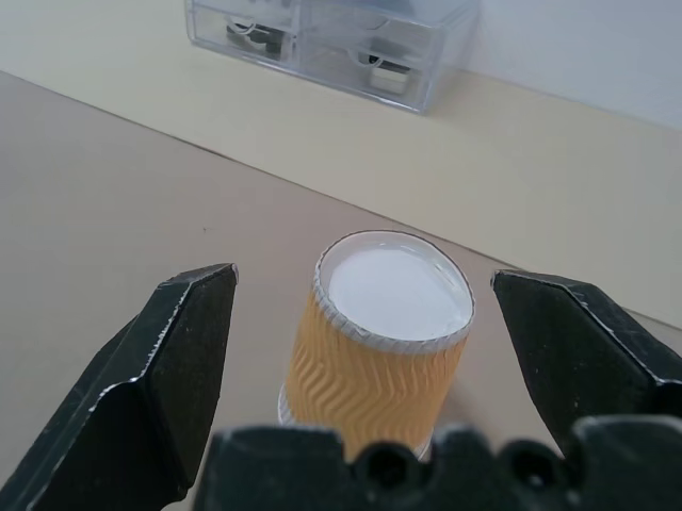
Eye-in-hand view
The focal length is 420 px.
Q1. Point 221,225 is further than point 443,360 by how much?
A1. It's 13.3 cm deeper.

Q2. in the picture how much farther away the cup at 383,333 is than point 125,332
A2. Approximately 4.7 cm.

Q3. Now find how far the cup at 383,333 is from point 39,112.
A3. They're about 34.9 cm apart.

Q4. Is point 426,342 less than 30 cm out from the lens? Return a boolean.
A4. true

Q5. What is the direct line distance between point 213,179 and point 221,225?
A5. Best guess: 5.2 cm.

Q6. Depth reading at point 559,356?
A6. It's 7.5 cm away.

